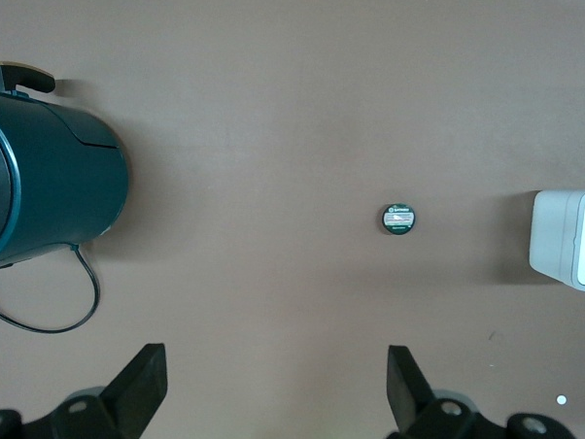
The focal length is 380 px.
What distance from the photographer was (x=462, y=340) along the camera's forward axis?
0.672 meters

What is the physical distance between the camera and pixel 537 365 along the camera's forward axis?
0.674m

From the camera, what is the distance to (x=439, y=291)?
66.2cm

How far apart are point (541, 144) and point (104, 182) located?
0.710 meters

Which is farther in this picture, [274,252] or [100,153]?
[274,252]

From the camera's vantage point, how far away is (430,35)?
613 millimetres

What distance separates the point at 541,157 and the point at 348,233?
354mm

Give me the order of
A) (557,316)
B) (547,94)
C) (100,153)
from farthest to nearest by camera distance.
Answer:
(557,316), (547,94), (100,153)

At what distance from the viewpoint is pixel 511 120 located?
0.625 meters

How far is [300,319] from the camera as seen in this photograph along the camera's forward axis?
2.212 feet

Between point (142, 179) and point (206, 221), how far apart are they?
0.131 meters

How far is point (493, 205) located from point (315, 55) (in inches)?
15.56

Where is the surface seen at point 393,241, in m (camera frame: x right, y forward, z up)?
(0.176, 0.654, -0.038)

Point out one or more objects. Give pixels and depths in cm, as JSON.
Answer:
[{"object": "large dark teal cylinder", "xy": [45, 185], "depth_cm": 43.8}, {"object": "black round disc", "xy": [397, 219], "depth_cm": 62.9}]

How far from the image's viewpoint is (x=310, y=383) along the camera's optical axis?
68.8 cm

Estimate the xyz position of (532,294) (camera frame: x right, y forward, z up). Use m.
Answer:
(0.430, 0.659, -0.135)

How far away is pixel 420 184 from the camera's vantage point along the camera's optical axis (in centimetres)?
64.2

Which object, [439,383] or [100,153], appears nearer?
[100,153]
